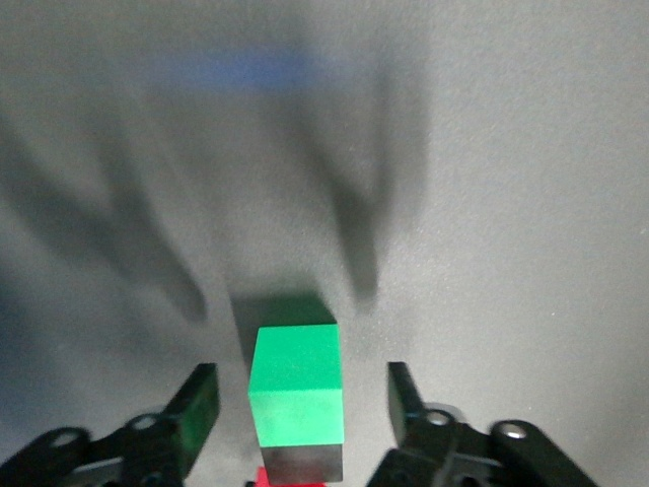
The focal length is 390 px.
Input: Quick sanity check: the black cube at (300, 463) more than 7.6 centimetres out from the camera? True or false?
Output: true
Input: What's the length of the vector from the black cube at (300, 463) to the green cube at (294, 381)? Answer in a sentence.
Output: Measured in 3D, the distance from the black cube at (300, 463) to the green cube at (294, 381) is 5.3 centimetres.
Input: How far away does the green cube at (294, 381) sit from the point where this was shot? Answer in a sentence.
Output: The distance from the camera to the green cube at (294, 381) comes out to 14.0 centimetres.
